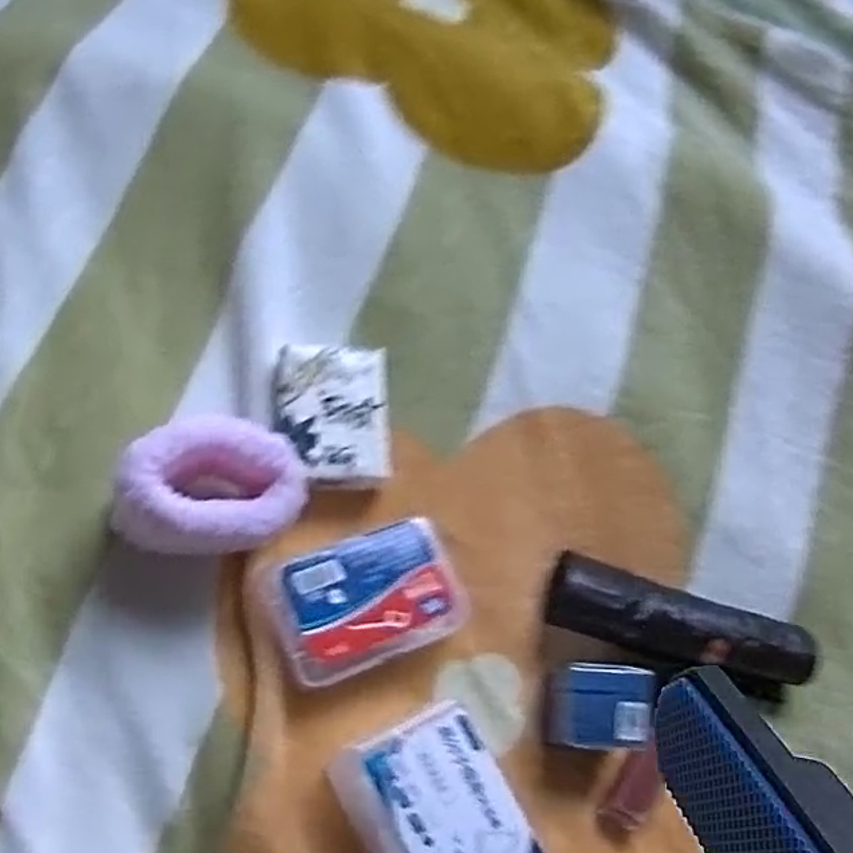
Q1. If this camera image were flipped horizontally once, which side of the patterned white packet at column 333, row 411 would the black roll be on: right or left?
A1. Left

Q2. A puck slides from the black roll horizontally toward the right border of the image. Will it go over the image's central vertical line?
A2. No

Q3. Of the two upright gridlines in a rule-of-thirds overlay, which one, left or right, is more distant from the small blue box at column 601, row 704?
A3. Left

